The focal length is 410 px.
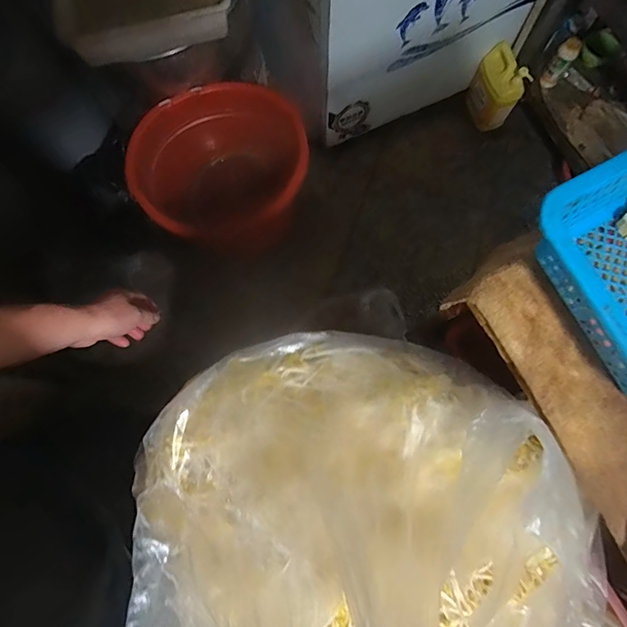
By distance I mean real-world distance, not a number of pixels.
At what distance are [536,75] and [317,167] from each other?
2.513 ft

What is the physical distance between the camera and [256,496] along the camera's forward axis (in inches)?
17.23

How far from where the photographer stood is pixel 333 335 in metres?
0.443

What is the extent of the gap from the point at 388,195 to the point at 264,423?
1238mm

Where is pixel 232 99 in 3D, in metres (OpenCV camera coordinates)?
(-0.217, -0.578, 1.107)

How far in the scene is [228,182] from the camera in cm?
134.3

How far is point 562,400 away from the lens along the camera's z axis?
1.070 feet

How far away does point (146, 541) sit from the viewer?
35.7 centimetres

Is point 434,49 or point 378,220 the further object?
point 378,220

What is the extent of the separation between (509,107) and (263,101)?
830 millimetres

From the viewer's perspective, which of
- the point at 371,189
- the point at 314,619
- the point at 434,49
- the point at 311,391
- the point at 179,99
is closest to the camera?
the point at 314,619

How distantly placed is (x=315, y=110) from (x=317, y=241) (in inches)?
17.74

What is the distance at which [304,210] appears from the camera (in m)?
1.501

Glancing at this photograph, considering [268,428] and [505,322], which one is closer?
[505,322]

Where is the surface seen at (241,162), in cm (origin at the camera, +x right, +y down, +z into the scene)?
(-22.9, -48.2, 131.2)

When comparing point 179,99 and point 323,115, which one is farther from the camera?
point 323,115

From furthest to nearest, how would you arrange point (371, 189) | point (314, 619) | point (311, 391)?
point (371, 189)
point (311, 391)
point (314, 619)

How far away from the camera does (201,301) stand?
1.544 m

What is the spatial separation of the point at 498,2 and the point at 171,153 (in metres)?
1.010

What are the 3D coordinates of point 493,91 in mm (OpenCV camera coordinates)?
(594, -733, 1354)

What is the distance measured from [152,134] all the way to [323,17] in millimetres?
521

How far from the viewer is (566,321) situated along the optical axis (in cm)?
34.7

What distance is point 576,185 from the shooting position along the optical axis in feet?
0.928
